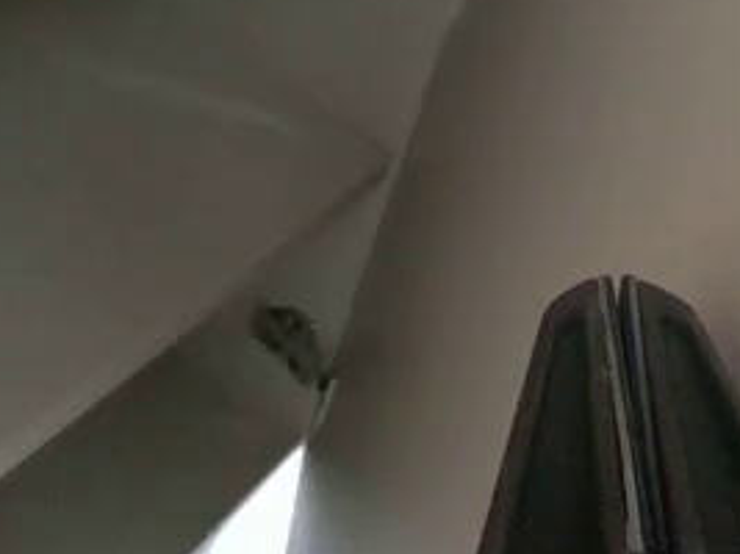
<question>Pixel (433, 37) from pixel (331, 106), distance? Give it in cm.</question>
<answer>Around 7 cm</answer>
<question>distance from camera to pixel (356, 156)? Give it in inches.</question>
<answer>Around 18 in</answer>
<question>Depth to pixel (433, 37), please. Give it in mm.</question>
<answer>Around 430 mm</answer>
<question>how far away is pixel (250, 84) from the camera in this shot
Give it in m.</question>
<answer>Around 0.47 m</answer>
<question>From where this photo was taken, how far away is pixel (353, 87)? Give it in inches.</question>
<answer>Around 18 in</answer>
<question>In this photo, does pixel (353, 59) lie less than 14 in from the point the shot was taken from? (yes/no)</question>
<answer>No</answer>
